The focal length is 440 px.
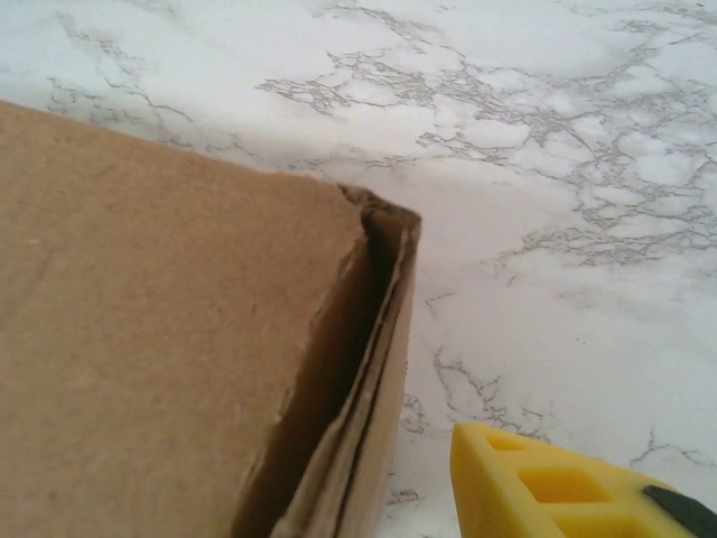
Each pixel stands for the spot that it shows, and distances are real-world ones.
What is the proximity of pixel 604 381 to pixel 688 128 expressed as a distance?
17.3cm

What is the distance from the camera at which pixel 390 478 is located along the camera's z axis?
0.179m

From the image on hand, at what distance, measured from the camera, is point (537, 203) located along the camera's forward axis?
0.239 m

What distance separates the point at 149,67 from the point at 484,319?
287 millimetres

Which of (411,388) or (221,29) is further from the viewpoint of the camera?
(221,29)

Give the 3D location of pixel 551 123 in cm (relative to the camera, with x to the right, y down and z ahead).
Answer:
(11.7, -9.0, 26.6)

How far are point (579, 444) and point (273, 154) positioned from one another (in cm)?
21.9

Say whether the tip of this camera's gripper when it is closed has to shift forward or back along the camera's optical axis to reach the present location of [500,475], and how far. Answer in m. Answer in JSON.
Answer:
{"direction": "back", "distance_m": 0.026}

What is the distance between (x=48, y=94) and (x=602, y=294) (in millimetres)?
370

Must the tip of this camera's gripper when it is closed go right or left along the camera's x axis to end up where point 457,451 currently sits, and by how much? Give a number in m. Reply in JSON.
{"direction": "right", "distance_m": 0.019}

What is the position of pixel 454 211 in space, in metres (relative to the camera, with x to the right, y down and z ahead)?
(0.052, -0.033, 0.239)

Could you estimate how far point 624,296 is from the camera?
0.691 feet

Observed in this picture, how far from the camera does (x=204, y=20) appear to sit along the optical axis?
13.19 inches

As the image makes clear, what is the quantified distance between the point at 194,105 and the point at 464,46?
18.9cm

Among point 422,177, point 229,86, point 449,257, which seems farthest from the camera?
point 229,86

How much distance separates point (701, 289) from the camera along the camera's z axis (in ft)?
0.690

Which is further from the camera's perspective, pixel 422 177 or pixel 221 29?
pixel 221 29

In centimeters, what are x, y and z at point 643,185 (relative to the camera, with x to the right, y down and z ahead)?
(15.8, -4.8, 24.1)

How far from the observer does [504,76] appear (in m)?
0.288

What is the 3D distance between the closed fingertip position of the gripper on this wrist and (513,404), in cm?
11.9

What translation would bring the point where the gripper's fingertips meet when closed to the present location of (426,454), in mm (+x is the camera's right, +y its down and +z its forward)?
(28, 39, 89)

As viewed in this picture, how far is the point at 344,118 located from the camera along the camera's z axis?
27.7 centimetres

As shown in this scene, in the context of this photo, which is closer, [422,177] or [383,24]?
[422,177]

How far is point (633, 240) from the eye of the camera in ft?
0.739

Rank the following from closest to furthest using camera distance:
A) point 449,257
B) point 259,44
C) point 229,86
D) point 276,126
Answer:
point 449,257
point 276,126
point 229,86
point 259,44

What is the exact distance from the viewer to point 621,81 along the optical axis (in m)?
0.281

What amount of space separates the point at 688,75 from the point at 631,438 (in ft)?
0.787
